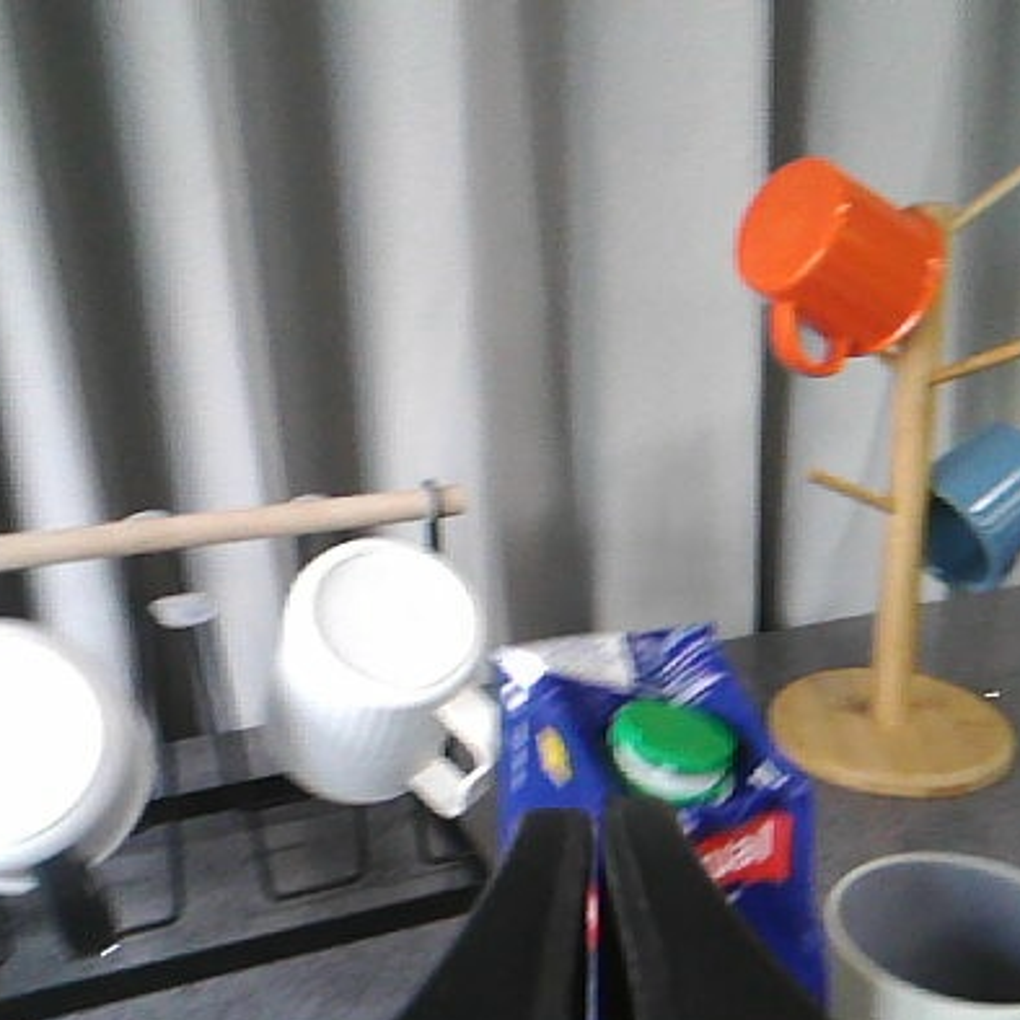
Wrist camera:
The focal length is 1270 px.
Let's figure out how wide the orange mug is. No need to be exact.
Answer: 4 inches
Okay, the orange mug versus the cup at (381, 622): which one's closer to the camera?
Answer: the cup
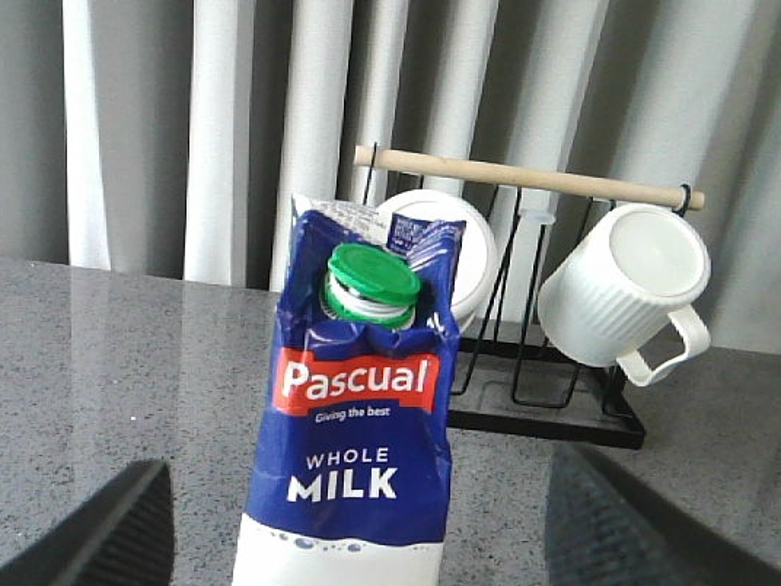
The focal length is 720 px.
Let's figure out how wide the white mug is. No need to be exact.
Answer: 4 inches
